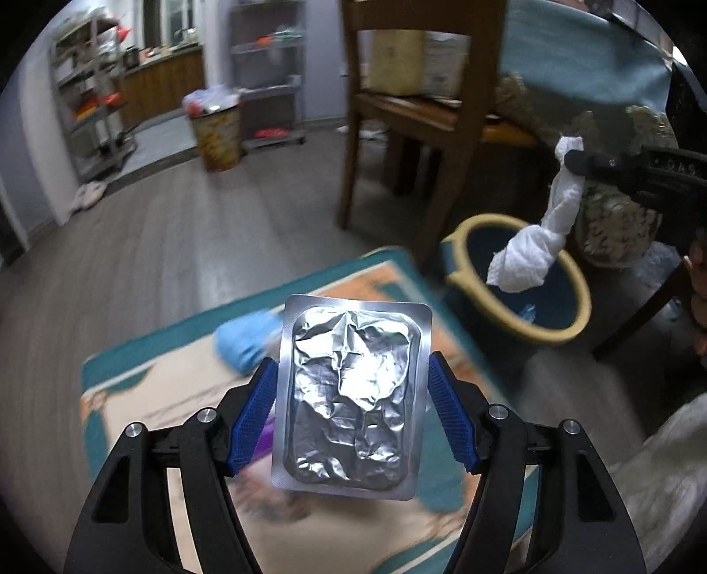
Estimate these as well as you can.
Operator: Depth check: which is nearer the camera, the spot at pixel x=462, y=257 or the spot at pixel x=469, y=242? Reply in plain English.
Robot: Between the spot at pixel x=462, y=257 and the spot at pixel x=469, y=242, the lens is nearest to the spot at pixel x=462, y=257.
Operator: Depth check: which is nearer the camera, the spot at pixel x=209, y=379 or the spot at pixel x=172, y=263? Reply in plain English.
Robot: Between the spot at pixel x=209, y=379 and the spot at pixel x=172, y=263, the lens is nearest to the spot at pixel x=209, y=379.
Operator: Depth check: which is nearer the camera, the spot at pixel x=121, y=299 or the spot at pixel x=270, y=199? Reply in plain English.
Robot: Between the spot at pixel x=121, y=299 and the spot at pixel x=270, y=199, the lens is nearest to the spot at pixel x=121, y=299.
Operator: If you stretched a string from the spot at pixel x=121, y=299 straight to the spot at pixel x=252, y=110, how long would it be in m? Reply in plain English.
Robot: From the spot at pixel x=121, y=299 to the spot at pixel x=252, y=110 it is 1.064 m.
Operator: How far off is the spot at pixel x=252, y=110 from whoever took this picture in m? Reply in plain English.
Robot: The distance from the camera to the spot at pixel x=252, y=110 is 1.070 m.
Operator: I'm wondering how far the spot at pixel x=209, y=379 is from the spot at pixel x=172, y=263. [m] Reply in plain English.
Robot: Straight-line distance, the spot at pixel x=172, y=263 to the spot at pixel x=209, y=379: 0.594 m.
